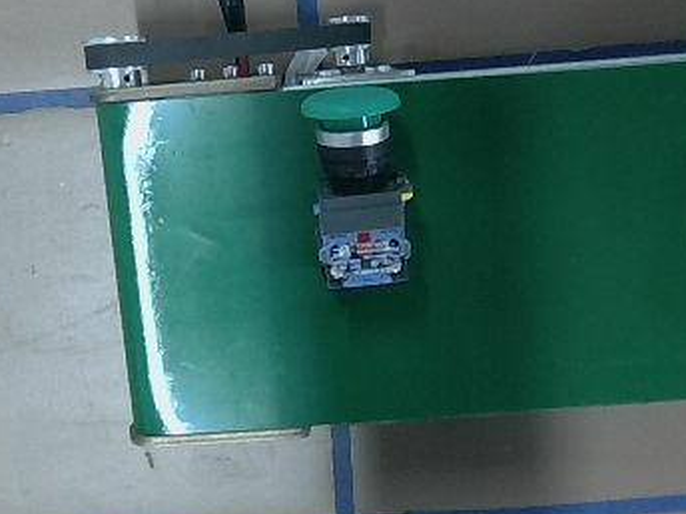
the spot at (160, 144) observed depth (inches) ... 15.1
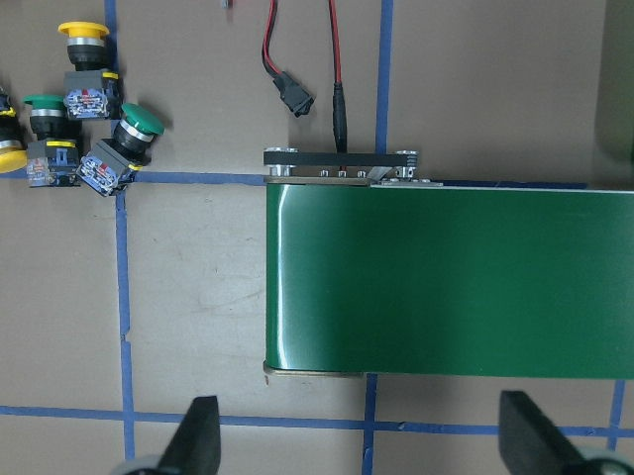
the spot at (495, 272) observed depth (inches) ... 14.1
